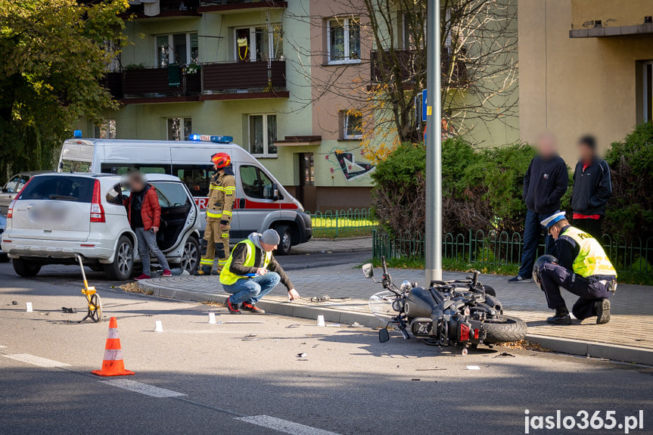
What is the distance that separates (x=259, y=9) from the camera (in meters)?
33.9

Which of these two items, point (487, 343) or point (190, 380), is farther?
point (487, 343)

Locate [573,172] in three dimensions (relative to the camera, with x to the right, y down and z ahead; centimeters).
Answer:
(391, -71, 1359)

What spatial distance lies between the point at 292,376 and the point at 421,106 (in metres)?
8.22

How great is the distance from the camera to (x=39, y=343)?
8.67 meters

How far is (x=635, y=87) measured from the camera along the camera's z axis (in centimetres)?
1672

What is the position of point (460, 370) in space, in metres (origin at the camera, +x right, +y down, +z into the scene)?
(1.17, 1.33, 7.46)

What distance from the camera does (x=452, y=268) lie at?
562 inches

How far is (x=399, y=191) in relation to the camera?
50.7 feet

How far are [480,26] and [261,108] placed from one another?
13115mm

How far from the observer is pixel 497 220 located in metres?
14.0

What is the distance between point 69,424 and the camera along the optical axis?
18.4 feet

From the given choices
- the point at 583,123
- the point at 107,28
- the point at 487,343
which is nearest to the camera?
the point at 487,343

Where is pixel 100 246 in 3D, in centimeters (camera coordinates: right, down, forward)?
(-370, 47, 1399)

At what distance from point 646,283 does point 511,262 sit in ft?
7.61

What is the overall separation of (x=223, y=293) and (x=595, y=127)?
27.7 feet

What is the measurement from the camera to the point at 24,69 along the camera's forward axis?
1094 inches

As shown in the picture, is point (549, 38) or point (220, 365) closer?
point (220, 365)

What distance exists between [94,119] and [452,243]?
2102 centimetres

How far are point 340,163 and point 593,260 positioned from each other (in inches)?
953

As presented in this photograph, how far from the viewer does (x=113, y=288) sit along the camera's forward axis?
1365 cm

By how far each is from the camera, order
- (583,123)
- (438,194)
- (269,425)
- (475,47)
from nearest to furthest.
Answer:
(269,425)
(438,194)
(583,123)
(475,47)

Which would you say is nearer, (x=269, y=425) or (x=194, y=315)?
(x=269, y=425)
